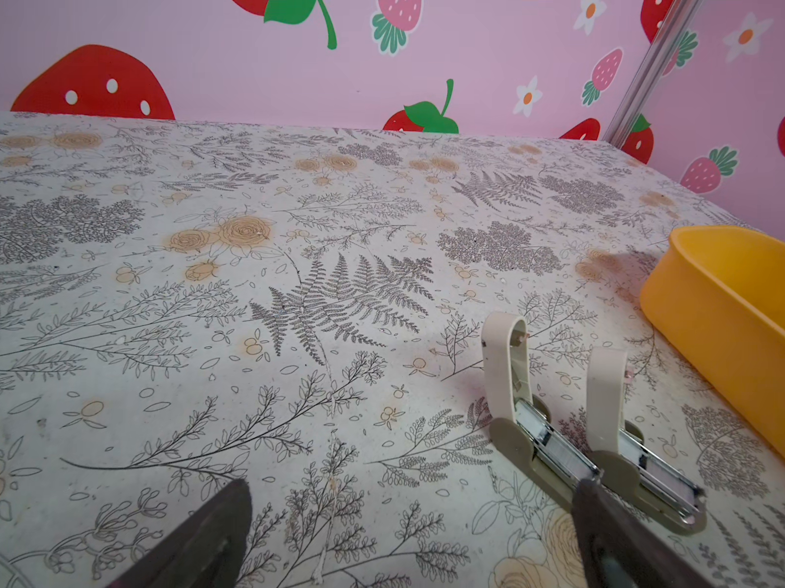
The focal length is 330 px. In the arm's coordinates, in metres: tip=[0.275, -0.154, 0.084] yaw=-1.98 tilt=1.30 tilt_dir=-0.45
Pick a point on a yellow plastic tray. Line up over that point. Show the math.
Yellow plastic tray: at (772, 331)
Where the gripper would land: (384, 567)
Offset right in the picture ≈ 0.236 m
Offset up in the picture ≈ 0.109 m
Picture right, in the arm's axes = (cos(yaw), sin(yaw)) = (cos(-1.98), sin(-1.98)) = (-0.398, -0.917)
Picture up, in the arm's axes = (-sin(yaw), cos(yaw)) = (0.917, -0.398)
Move = offset right × picture right + offset up × picture up = 0.236 × (-0.398, -0.917) + 0.109 × (0.917, -0.398) = (0.006, -0.260) m
Goal = tip + move = (0.275, -0.154) + (0.006, -0.260) = (0.281, -0.414) m
Distance to move = √(0.006² + (-0.260)²) = 0.260 m
Lined up already (within 0.02 m)? 0.260 ≥ 0.02, so no
